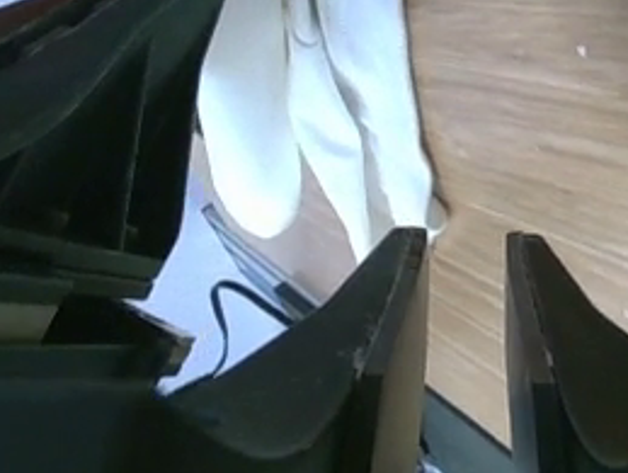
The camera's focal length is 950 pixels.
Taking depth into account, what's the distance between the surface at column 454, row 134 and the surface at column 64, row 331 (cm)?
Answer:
10.6
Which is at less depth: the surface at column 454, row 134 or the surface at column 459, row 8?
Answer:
surface at column 459, row 8
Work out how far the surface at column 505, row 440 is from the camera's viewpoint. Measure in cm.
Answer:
43.4
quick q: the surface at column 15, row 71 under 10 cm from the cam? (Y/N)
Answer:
N
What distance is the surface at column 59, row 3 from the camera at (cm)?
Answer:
21.1
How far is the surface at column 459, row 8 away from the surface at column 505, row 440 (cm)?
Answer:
27.9
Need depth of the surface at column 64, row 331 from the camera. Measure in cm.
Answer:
22.2
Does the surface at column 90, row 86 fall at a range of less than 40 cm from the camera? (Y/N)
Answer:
Y
